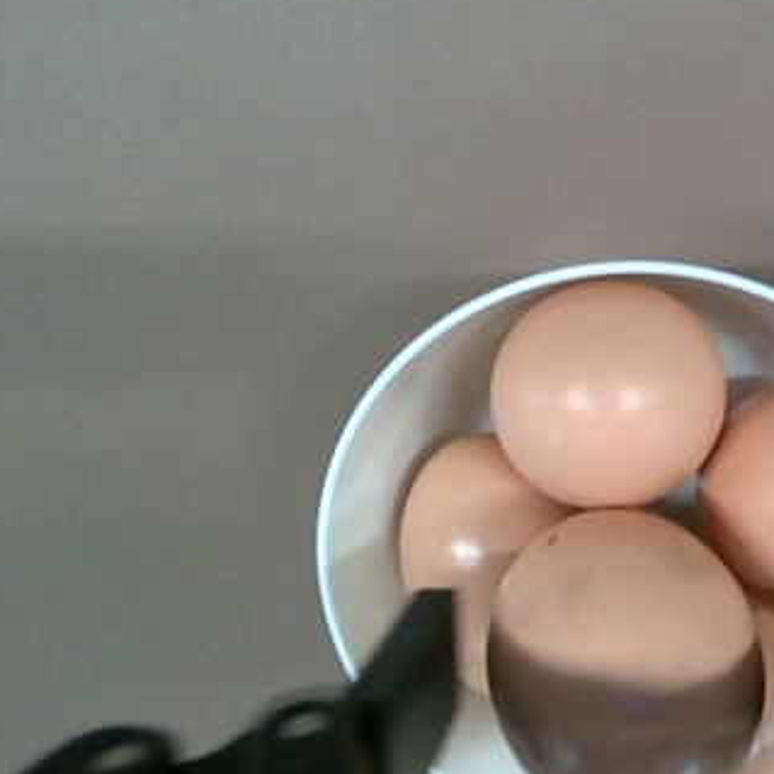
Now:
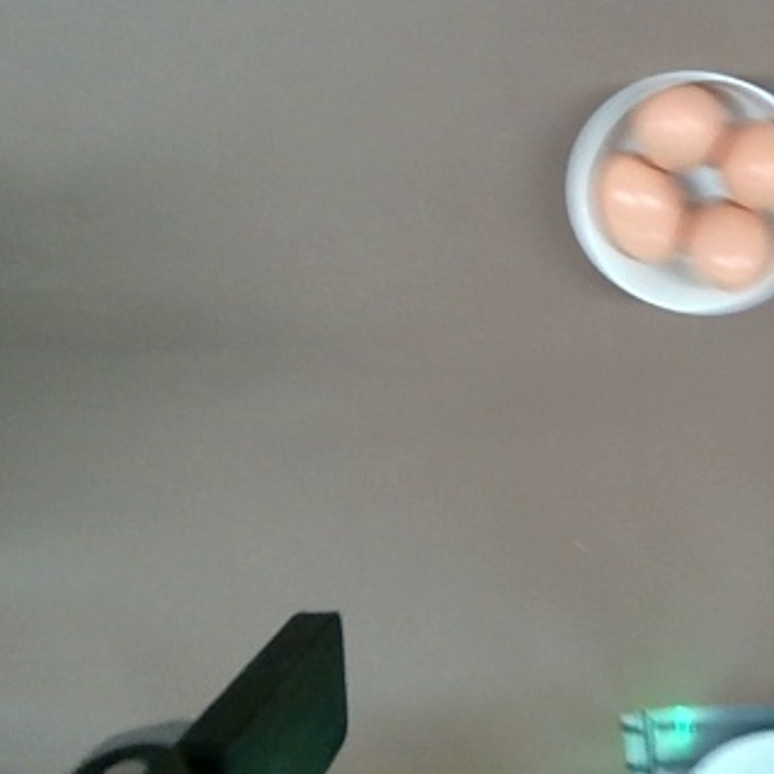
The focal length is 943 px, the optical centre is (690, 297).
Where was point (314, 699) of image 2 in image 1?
on the gripper
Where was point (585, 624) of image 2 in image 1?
out of view
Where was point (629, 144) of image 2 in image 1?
[491, 416]
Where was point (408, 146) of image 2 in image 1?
[11, 379]
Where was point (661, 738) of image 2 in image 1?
out of view
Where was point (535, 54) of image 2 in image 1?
[294, 190]
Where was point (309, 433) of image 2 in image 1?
out of view
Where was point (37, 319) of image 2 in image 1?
out of view
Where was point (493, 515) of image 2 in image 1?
out of view
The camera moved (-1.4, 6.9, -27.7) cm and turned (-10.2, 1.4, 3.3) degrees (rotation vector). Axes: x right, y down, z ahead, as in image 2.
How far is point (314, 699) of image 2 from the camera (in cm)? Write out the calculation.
In image 1: it moves with the camera, so can't triangulate
Depth by eye ≈ 13.8 cm
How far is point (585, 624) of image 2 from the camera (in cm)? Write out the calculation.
In image 1: out of view, so can't triangulate
Depth by eye ≈ 61.9 cm
